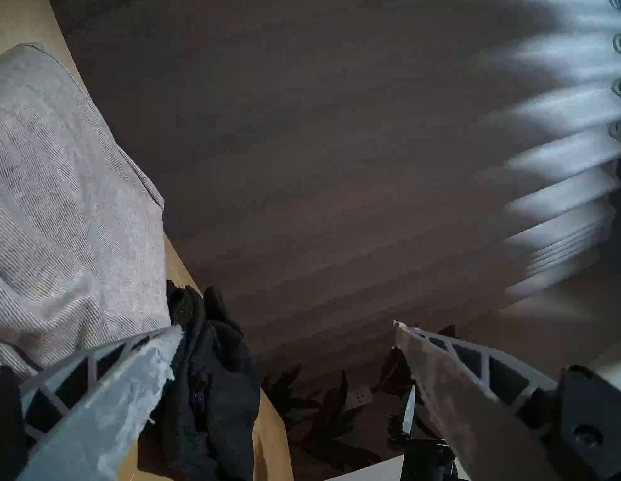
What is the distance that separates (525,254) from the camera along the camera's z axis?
1554 mm

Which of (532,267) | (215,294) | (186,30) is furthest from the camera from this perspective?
(532,267)

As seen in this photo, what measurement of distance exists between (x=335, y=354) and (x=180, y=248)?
98.4 cm

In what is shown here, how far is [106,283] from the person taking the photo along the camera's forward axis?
0.621ft

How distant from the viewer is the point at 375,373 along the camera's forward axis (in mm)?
1607

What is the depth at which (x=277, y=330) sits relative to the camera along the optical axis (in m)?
1.379

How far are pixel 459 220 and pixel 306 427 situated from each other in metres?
1.152

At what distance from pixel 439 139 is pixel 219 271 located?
3.089 feet

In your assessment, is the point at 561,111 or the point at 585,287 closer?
the point at 561,111

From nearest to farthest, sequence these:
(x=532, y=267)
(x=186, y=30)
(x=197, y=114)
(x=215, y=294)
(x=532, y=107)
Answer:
(x=215, y=294)
(x=186, y=30)
(x=197, y=114)
(x=532, y=107)
(x=532, y=267)

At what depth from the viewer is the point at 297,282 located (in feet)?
4.124

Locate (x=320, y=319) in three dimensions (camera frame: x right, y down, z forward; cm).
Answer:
(4.9, 36.5, 140.9)

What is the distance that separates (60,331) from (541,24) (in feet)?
5.016

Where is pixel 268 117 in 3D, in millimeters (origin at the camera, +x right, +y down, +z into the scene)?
(-122, -370, 904)

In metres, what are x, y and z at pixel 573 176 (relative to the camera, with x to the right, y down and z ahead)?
(1.281, -0.313, 1.343)

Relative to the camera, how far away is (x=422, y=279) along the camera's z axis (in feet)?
4.706

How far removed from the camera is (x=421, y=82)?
0.967 m

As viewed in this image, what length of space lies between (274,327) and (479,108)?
3.948 ft

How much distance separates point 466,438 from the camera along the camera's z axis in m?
0.071

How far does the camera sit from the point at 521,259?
156.7 centimetres

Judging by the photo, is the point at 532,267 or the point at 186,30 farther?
the point at 532,267

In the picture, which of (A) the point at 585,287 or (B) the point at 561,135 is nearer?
(B) the point at 561,135

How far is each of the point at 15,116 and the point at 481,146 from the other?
134.2cm
